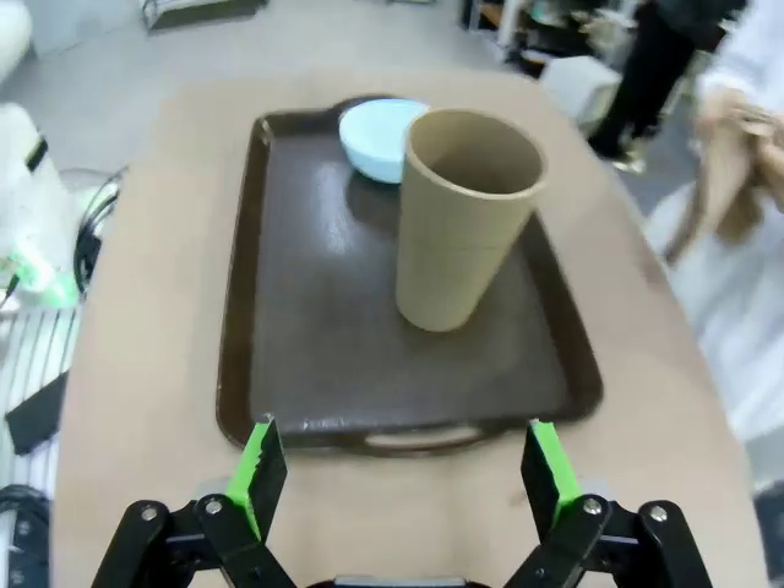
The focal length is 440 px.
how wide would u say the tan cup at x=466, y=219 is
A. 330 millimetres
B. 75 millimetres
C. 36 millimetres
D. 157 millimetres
B. 75 millimetres
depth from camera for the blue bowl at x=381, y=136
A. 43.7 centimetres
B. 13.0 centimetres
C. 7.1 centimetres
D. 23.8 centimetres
A. 43.7 centimetres
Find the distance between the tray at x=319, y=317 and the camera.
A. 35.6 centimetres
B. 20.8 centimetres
A. 35.6 centimetres
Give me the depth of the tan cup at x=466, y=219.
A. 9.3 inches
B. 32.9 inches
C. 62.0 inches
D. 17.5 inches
A. 9.3 inches
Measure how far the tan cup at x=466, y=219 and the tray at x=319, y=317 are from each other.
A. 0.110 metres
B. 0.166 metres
B. 0.166 metres
